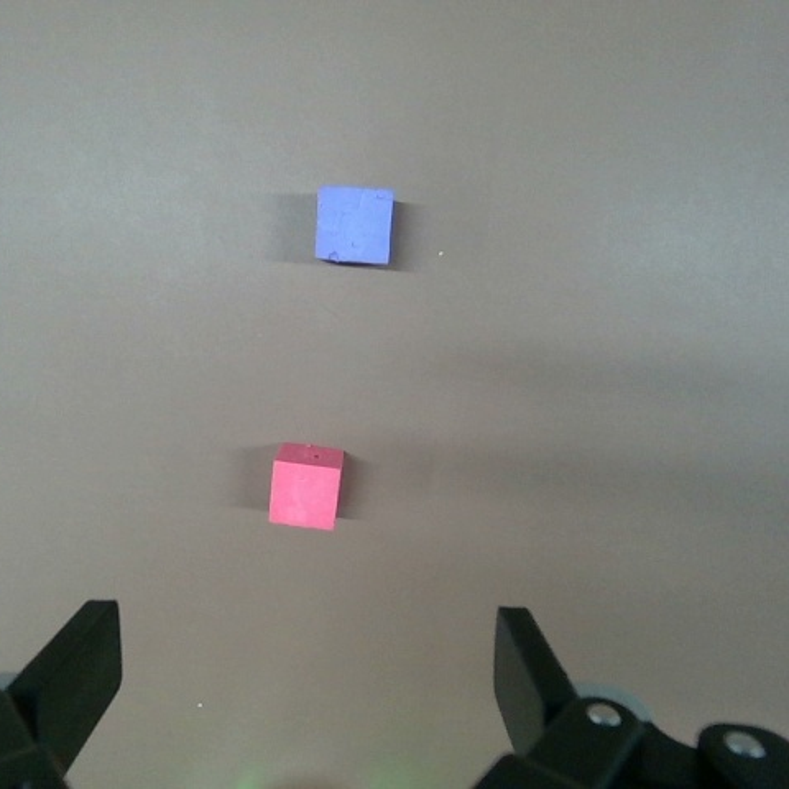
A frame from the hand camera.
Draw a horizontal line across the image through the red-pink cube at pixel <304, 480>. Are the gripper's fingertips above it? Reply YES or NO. NO.
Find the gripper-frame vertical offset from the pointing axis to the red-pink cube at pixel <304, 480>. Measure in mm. Down by 44 millimetres.
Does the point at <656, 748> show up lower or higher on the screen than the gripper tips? Lower.
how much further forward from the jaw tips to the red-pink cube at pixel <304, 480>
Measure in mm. Approx. 402 millimetres.
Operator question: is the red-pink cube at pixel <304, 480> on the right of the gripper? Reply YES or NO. NO.
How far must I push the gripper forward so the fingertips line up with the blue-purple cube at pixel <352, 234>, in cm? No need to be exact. Approx. 37 centimetres.
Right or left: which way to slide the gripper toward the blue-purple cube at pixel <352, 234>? Right.
